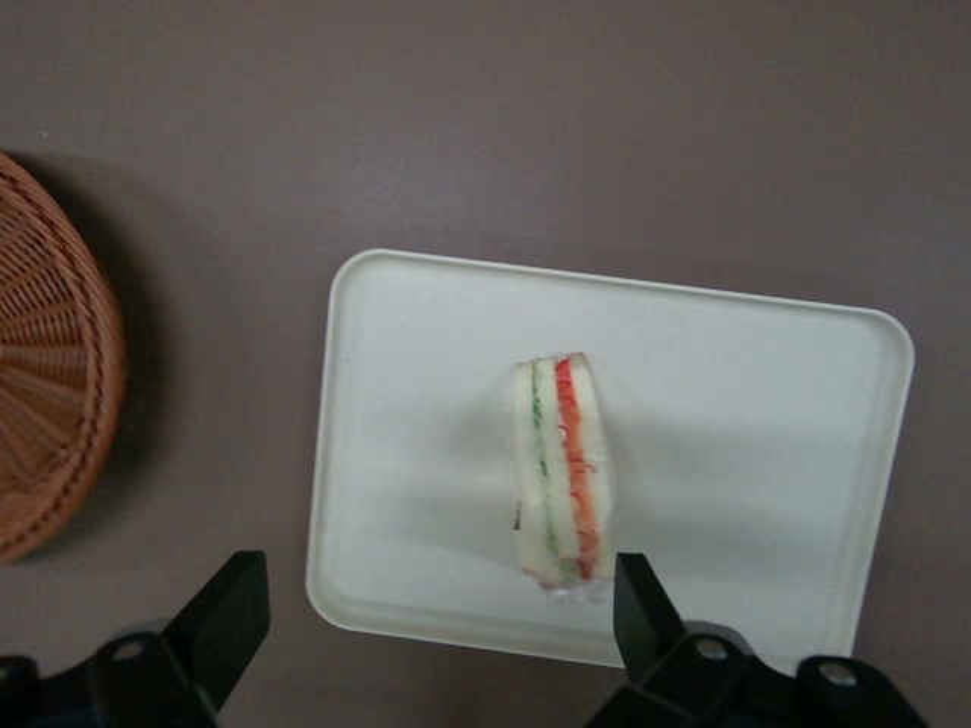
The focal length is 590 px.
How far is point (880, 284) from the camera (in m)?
0.376
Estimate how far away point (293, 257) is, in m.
0.393
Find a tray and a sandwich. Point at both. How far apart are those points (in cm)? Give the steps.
Tray: pixel (410, 379), depth ≈ 39.9 cm
Sandwich: pixel (565, 467), depth ≈ 33.8 cm
Gap in the image plane ≈ 10.9 cm
Depth gap = 39.9 - 33.8 = 6.1 cm
Distance = √(gap in the image plane² + depth gap²) = √(10.9² + 6.1²) = 12.5 cm
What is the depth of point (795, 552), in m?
0.399
